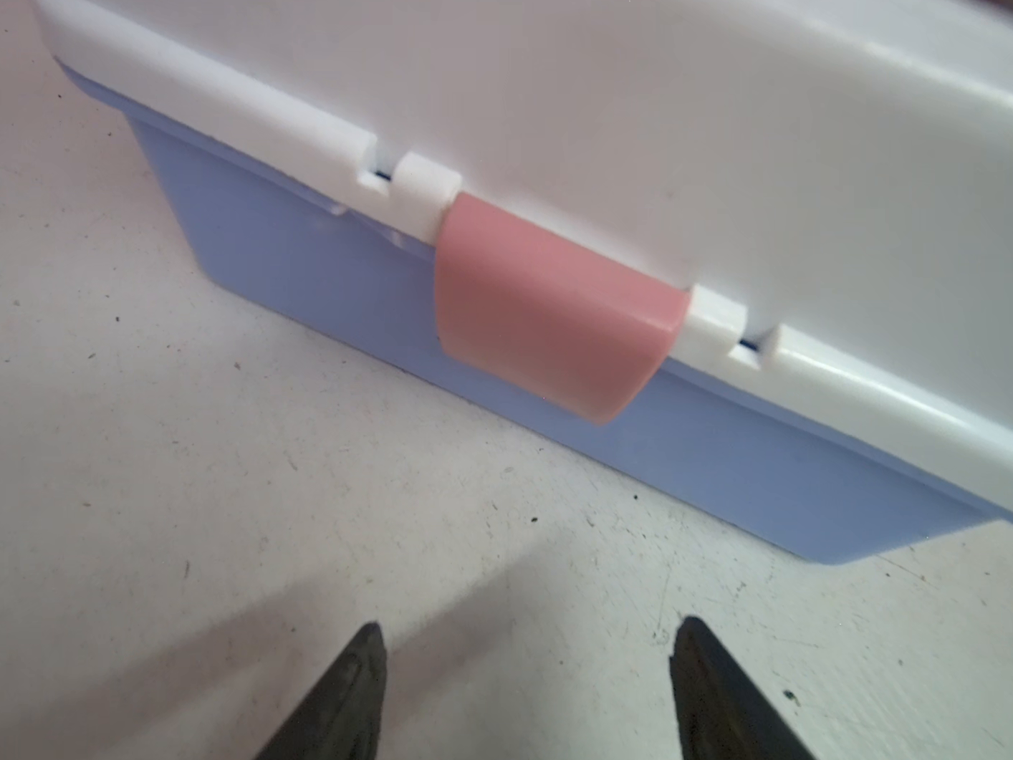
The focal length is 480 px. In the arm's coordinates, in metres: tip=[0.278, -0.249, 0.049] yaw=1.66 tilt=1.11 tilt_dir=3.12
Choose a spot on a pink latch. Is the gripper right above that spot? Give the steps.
Pink latch: pixel (548, 316)
Spot straight below the gripper: (489, 680)
Error right in the image ~ -0.004 m
Error up in the image ~ 0.046 m
Image right, in the arm's axes = (cos(yaw), sin(yaw)) = (cos(1.66), sin(1.66)) = (-0.089, 0.996)
Image up, in the arm's axes = (-sin(yaw), cos(yaw)) = (-0.996, -0.089)
Move = error right * image right + error up * image up = -0.004 * (-0.089, 0.996) + 0.046 * (-0.996, -0.089) = (-0.045, -0.008) m
Target = tip + move = (0.278, -0.249) + (-0.045, -0.008) = (0.233, -0.257) m
Length of the move = sqrt((-0.045)**2 + (-0.008)**2) = 0.046 m
Lined up (within 0.02 m)? 0.046 >= 0.02, so no
